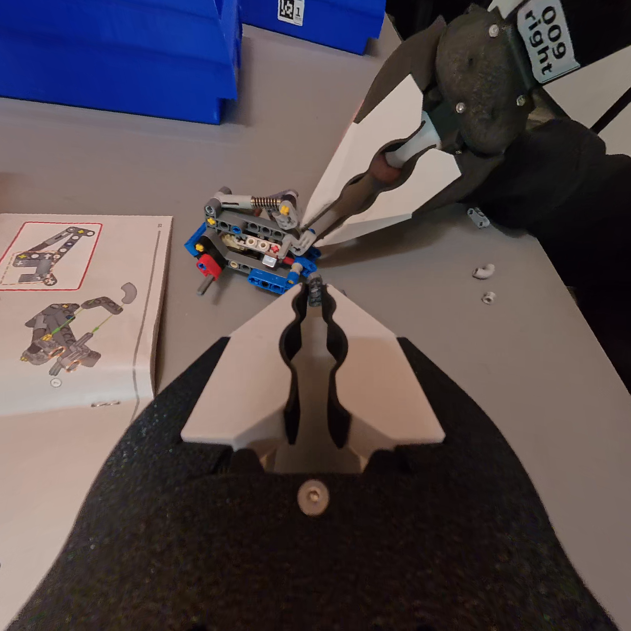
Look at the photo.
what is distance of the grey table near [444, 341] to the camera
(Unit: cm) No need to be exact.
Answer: 19
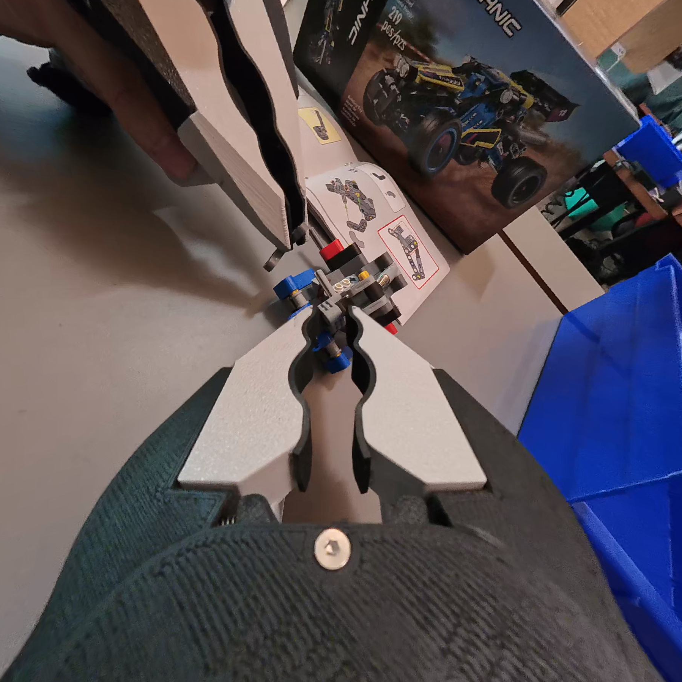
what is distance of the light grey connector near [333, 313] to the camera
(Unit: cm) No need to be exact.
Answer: 15
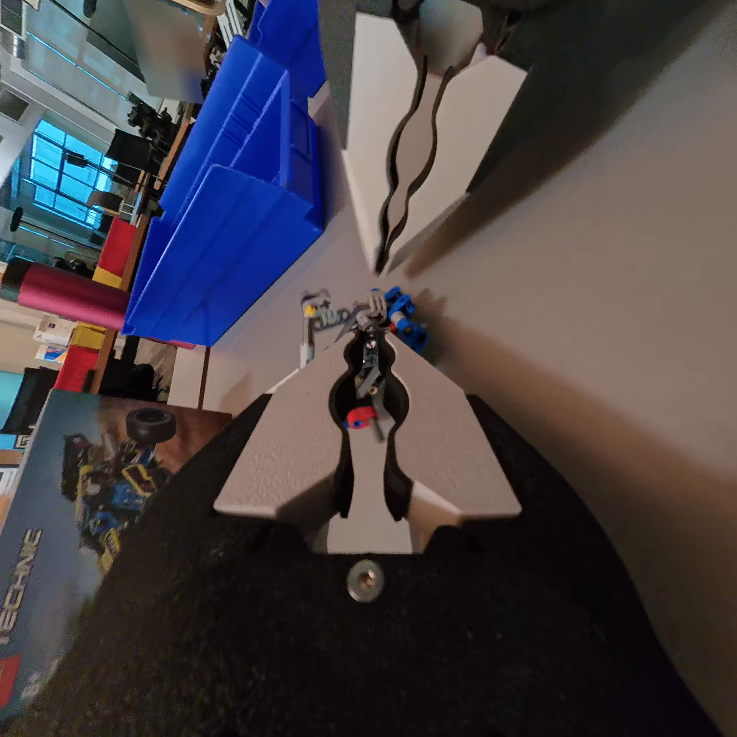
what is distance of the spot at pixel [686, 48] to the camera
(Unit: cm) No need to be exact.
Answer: 12
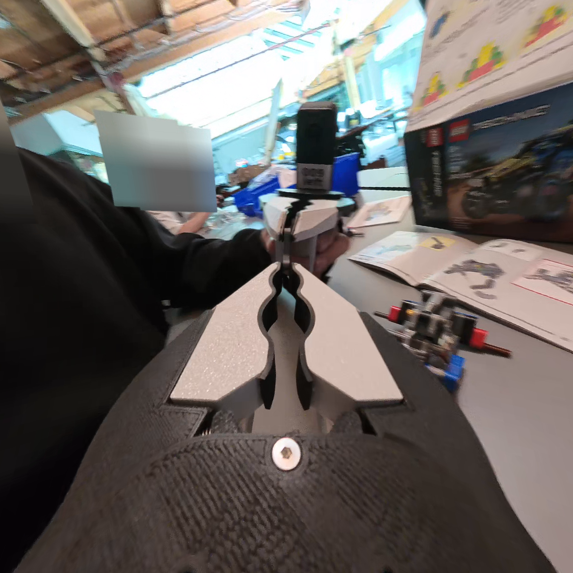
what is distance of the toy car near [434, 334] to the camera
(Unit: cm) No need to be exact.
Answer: 17
